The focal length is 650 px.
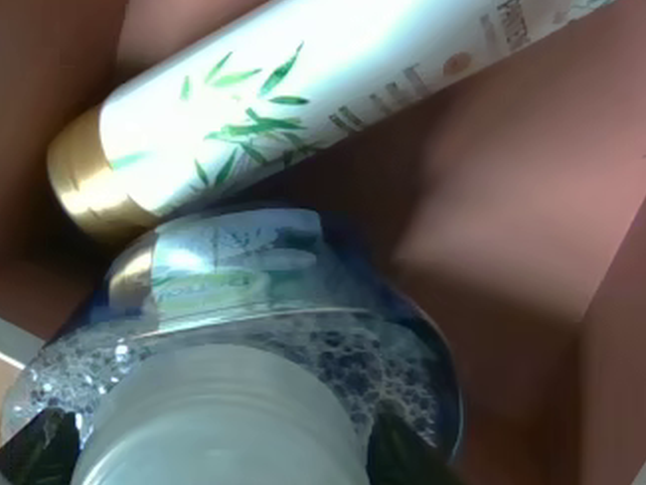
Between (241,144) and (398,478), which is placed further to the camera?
(241,144)

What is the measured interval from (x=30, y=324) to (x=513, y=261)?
0.528 ft

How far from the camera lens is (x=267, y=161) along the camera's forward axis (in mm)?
192

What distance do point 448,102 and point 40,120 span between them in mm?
136

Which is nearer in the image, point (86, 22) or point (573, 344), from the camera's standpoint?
point (86, 22)

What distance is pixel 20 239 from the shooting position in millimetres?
216

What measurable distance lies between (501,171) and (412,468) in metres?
0.163

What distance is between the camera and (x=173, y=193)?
19.8 cm

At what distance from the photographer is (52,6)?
18.6 centimetres

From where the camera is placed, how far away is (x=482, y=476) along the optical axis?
0.675 feet

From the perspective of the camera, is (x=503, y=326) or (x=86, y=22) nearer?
(x=86, y=22)

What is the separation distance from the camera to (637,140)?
21.8 cm

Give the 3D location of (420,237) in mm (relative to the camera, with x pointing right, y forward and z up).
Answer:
(33, 236, 2)

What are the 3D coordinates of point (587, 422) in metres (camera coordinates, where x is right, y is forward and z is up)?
(0.073, 0.196, -0.050)

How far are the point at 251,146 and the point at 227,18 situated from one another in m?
0.068

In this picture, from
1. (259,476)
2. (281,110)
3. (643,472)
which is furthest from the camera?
(281,110)

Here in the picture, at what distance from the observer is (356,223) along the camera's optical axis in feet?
0.780

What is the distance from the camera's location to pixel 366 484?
84mm

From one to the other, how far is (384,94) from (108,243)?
0.111 m

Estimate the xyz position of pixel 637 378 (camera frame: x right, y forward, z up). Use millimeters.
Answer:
(77, 176, -34)

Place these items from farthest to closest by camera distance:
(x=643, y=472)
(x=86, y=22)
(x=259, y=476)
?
(x=86, y=22) → (x=643, y=472) → (x=259, y=476)

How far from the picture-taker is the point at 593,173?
22.2 cm

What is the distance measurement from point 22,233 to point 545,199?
17.9 cm
